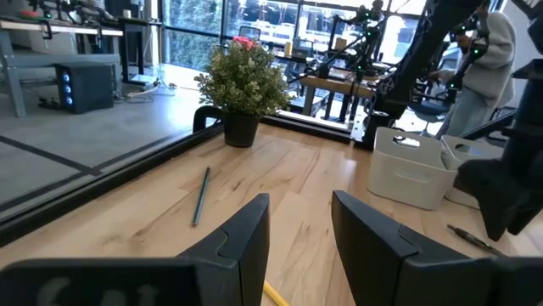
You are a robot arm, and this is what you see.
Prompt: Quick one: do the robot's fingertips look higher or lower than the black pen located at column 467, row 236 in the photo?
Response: In the photo, the robot's fingertips appear higher than the black pen located at column 467, row 236.

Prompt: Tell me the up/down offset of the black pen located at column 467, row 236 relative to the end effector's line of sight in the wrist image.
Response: Looks like 20 cm down.

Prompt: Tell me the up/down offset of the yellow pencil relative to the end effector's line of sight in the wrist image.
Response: Looks like 17 cm down.

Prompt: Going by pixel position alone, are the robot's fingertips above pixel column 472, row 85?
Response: No.

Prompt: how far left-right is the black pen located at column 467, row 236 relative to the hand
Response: 28 cm to the right.

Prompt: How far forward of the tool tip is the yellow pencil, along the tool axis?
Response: Still 12 cm.

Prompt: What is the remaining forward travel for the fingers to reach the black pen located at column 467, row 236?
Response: Close to 25 cm.

